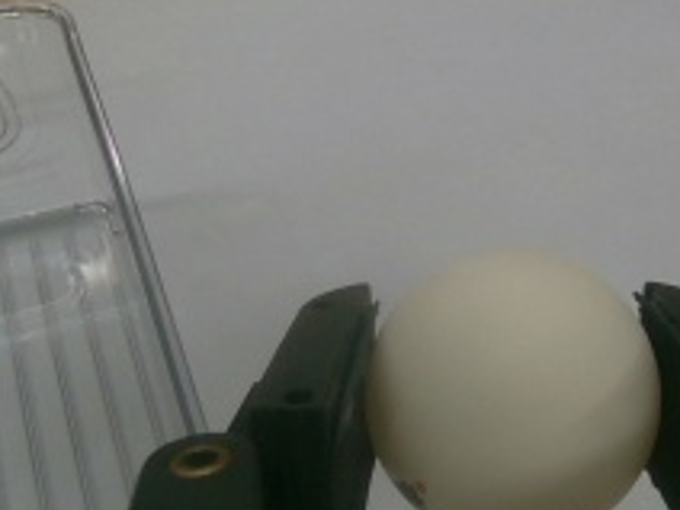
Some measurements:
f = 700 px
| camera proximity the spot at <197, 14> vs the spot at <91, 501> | spot at <91, 501> |
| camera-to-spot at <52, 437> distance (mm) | 196 |
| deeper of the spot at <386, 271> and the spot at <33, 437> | spot at <386, 271> |
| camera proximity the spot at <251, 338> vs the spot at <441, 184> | spot at <251, 338> |
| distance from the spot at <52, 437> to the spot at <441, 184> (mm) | 152 |
